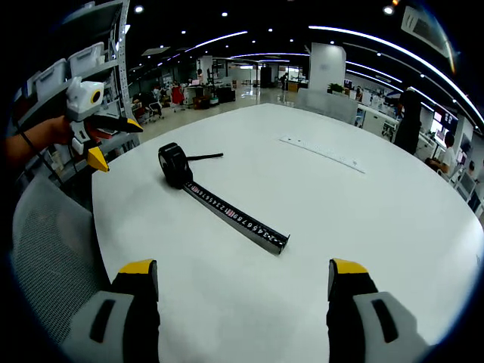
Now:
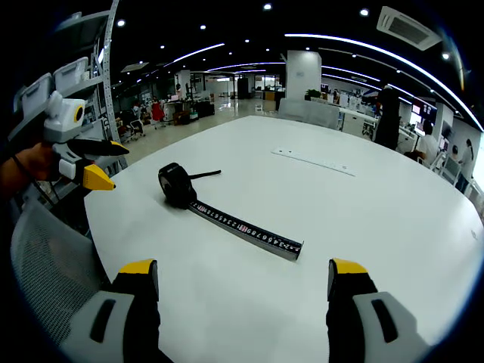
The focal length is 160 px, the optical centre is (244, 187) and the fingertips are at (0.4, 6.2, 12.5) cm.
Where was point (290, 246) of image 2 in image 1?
[274, 238]
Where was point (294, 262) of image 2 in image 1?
[277, 255]
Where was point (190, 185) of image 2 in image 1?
[186, 166]
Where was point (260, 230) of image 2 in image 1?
[246, 216]
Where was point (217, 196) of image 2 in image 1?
[214, 179]
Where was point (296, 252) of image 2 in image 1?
[279, 245]
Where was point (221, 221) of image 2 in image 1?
[210, 204]
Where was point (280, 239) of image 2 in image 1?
[266, 229]
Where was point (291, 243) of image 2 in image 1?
[276, 235]
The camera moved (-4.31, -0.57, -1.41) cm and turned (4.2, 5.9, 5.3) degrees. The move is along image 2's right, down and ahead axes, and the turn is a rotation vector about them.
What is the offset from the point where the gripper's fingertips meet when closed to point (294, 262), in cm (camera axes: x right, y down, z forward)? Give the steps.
Same point in image 1: (277, 255)
Lens distortion: too large to triangulate
Depth by eye ≈ 22.3 cm
Right of the camera ≈ 7.8 cm
Down from the camera ≈ 11.7 cm
Offset = (right, down, depth) - fingertips = (7.8, 11.7, 22.3) - (0.4, 6.2, 12.5) = (7.4, 5.5, 9.8) cm
If I closed now, would that point be between the fingertips? no
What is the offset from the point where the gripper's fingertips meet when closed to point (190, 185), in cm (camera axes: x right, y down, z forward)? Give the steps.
Same point in image 1: (186, 166)
Lens distortion: small
Corrected for the turn = (186, 166) rotated by (-4.2, -5.9, -5.3) degrees = (166, 184)
Shift in x = 166 - 190 = -24 px
Pixels from centre = 166 - 244 = -78 px
Depth = (focal length × move right - pixels from centre × move ahead) / shift = (160 × (-4.31) - (-78) × (-1.41)) / (-24) = (-689.6 - 109.98) / (-24) = -799.58 / (-24) = 33.3 cm
Right of the camera ≈ -11.9 cm
Down from the camera ≈ -0.4 cm
Offset = (right, down, depth) - fingertips = (-11.9, -0.4, 33.3) - (0.4, 6.2, 12.5) = (-12.3, -6.6, 20.8) cm
If I closed now, would that point be between the fingertips? no
